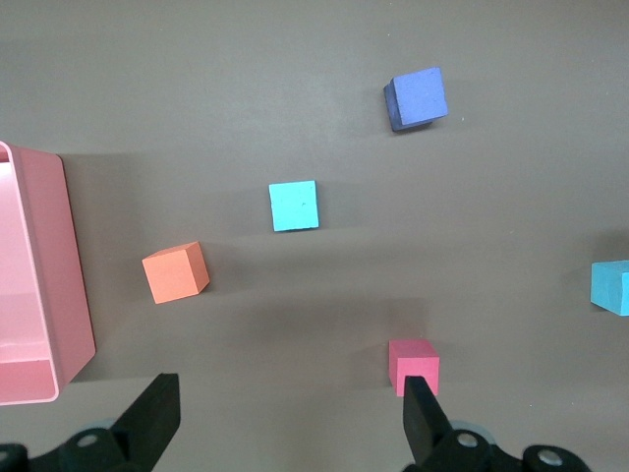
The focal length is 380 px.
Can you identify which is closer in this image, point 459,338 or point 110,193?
point 110,193

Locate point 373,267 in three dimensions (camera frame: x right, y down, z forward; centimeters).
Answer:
(8.3, 4.1, 56.2)

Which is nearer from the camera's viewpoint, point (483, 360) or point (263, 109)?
point (263, 109)

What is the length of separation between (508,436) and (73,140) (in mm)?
799

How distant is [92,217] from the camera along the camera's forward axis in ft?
1.776

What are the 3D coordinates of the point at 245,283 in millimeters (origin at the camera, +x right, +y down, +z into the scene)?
(-107, 64, 562)

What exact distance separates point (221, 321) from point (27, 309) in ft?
0.942

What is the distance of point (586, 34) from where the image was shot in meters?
0.512

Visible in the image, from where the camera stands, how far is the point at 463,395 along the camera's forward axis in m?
0.600

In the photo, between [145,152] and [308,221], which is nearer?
[308,221]

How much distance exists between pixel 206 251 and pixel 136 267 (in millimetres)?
108

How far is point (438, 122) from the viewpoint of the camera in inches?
20.78

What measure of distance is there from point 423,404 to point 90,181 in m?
0.556

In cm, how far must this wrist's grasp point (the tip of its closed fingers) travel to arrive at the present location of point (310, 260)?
39.5

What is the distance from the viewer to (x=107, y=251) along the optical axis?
0.550 metres

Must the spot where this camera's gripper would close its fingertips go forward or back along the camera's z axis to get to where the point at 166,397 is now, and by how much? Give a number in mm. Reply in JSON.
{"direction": "back", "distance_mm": 27}

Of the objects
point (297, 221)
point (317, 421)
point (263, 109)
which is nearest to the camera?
point (297, 221)

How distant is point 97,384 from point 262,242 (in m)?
0.344

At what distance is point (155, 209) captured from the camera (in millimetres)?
541

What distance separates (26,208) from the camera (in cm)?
43.7

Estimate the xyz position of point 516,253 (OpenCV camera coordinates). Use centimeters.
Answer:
(29.5, 1.9, 56.3)

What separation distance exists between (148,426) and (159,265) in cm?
39.9

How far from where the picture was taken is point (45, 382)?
0.513 meters

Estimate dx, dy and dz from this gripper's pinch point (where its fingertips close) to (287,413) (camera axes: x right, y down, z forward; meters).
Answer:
(-0.037, 0.211, 0.436)

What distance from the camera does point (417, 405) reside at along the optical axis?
0.130 m

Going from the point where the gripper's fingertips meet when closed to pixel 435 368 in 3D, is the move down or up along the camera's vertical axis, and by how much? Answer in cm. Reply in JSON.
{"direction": "down", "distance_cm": 11.5}

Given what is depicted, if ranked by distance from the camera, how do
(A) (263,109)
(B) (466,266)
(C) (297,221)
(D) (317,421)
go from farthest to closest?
(D) (317,421), (B) (466,266), (A) (263,109), (C) (297,221)
